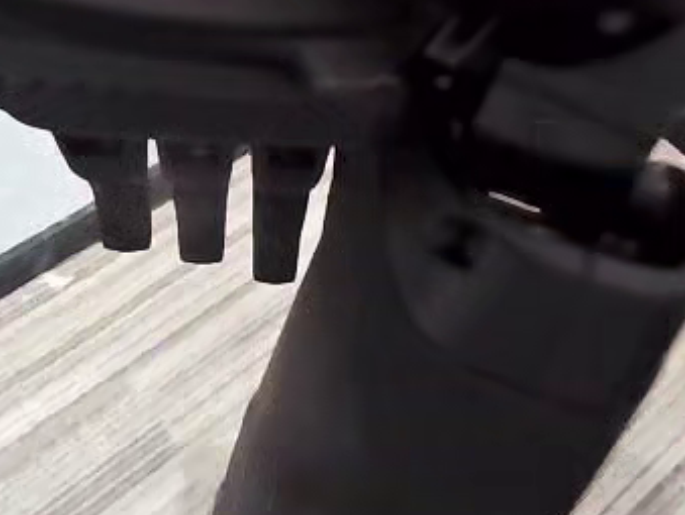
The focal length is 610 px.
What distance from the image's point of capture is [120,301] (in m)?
0.648

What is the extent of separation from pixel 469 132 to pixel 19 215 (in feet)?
2.014

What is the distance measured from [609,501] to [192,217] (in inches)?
24.50

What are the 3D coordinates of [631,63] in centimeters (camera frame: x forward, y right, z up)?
(5.6, 2.4, 1.6)

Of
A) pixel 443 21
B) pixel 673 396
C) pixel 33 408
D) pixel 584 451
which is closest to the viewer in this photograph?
pixel 443 21

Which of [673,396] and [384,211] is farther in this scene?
[673,396]

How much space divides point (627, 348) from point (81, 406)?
61.7 centimetres

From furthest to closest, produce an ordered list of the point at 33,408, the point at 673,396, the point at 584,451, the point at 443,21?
the point at 673,396
the point at 33,408
the point at 584,451
the point at 443,21

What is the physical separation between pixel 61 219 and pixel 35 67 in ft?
2.053

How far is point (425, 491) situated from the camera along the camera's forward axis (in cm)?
7.7

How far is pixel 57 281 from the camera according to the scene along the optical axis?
2.129 ft

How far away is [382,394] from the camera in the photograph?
7.1cm

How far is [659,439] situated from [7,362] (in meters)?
0.686

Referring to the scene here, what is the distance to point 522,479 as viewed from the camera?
0.241 ft

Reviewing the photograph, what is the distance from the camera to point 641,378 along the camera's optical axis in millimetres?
67

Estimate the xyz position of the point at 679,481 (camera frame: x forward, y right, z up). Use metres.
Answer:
(0.639, 0.340, -0.229)

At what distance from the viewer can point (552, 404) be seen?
0.223ft

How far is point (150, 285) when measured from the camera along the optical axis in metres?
0.662

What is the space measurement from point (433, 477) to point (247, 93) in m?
0.051

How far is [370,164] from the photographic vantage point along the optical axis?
0.063 m

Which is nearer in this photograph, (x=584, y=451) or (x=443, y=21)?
(x=443, y=21)

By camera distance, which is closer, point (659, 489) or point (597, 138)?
point (597, 138)

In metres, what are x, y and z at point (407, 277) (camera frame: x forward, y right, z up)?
(0.063, 0.007, -0.002)
